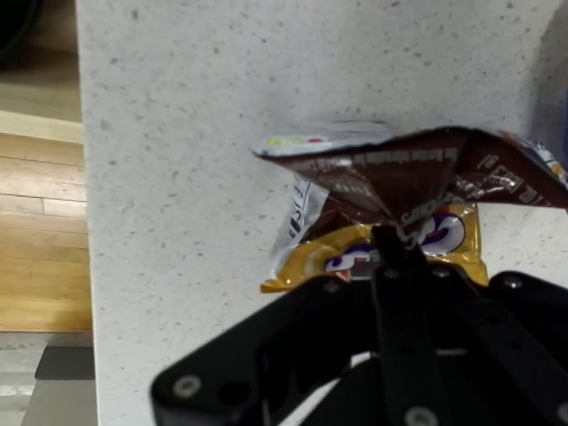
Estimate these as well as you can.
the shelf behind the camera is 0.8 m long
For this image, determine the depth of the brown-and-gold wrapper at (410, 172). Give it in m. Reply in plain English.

It's about 0.132 m away.

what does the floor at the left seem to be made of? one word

wood

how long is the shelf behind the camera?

0.8 m

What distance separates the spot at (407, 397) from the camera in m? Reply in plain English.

Approximately 0.073 m.

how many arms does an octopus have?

eight arms

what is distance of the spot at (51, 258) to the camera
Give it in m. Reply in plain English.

Its depth is about 1.310 m.

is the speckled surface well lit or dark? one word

well-lit

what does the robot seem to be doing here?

picking up a snack wrapper

